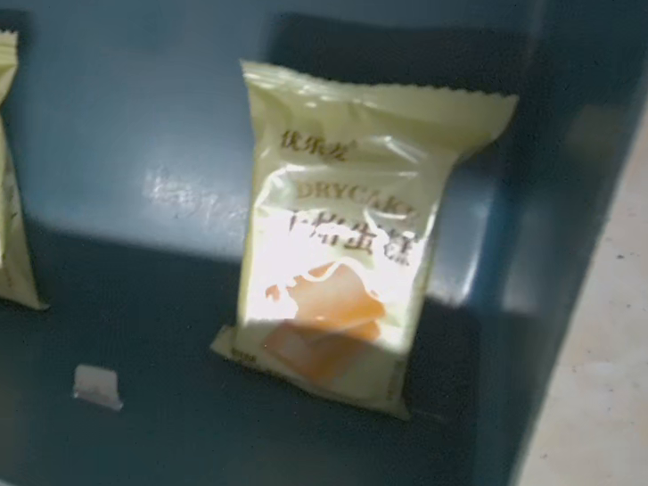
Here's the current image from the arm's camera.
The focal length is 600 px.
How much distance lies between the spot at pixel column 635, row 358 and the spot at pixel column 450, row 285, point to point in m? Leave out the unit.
0.088
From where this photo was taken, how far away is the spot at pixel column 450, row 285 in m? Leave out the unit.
0.195
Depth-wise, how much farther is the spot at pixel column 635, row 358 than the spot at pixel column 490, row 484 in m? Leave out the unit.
0.094
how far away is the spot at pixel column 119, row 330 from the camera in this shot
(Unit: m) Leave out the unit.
0.194
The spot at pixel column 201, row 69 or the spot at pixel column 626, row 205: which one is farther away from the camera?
spot at pixel column 626, row 205
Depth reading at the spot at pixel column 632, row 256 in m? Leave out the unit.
0.234
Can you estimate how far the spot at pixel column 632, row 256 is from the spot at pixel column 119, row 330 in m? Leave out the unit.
0.170
